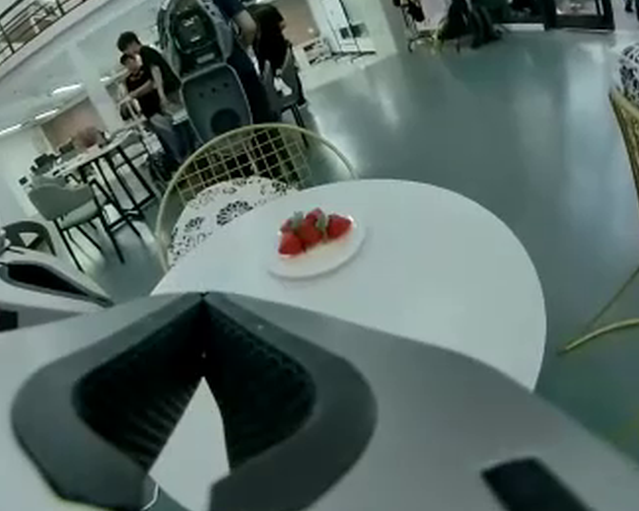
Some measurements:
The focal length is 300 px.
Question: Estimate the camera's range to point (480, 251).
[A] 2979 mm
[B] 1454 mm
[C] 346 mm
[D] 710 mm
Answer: C

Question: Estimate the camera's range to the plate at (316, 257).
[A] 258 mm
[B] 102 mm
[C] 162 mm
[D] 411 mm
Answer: D

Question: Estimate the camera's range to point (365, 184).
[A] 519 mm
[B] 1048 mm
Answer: A

